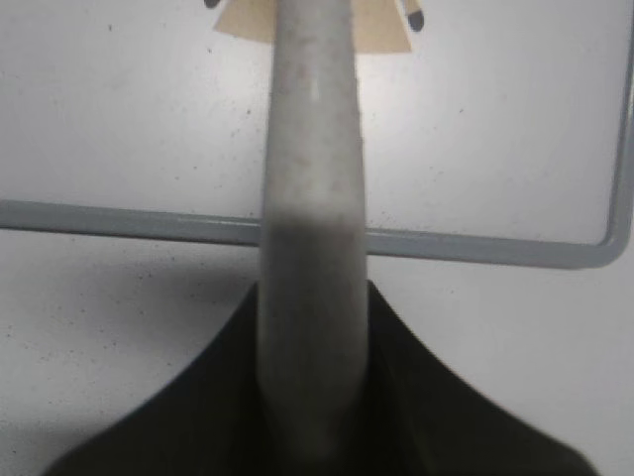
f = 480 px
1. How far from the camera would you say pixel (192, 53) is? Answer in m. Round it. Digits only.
0.15
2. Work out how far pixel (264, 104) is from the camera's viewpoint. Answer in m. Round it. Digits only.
0.15
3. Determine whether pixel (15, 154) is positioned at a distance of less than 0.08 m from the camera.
no
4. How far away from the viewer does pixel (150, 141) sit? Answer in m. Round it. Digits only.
0.15
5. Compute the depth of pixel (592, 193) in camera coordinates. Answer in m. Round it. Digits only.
0.16
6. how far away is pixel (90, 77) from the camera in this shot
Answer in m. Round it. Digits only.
0.15
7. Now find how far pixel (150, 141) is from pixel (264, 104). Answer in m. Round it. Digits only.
0.04
